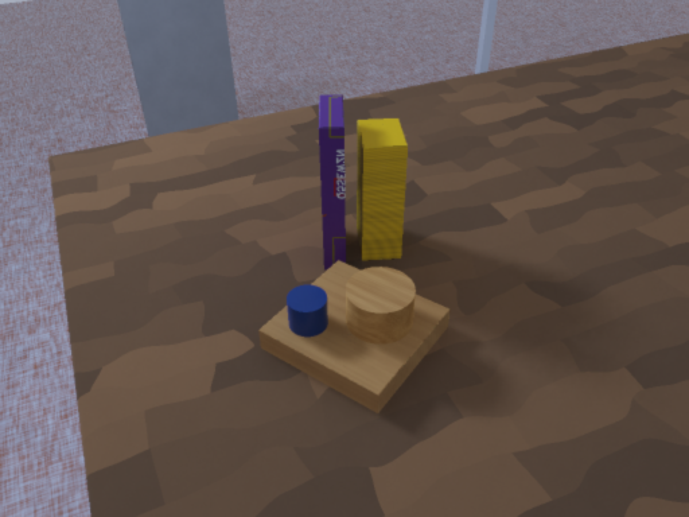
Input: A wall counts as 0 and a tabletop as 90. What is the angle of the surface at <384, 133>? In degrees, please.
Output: 90
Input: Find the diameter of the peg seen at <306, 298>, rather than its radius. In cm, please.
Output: 2.7
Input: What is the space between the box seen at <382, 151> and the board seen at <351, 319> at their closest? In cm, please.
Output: 2.7
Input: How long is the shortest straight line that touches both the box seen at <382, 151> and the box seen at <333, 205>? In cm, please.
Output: 1.1
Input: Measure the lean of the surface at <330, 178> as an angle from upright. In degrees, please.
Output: 0
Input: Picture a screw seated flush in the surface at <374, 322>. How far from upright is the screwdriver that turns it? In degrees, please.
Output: 90
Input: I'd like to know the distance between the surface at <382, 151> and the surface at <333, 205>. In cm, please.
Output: 5.3
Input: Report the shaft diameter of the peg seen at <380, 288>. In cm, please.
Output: 4.5
